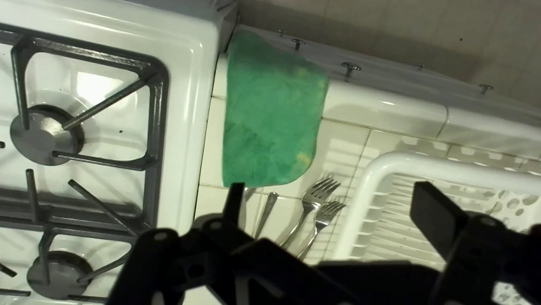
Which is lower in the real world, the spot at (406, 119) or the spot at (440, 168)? spot at (406, 119)
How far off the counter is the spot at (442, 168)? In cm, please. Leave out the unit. 11.0
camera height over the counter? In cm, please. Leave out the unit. 34.0
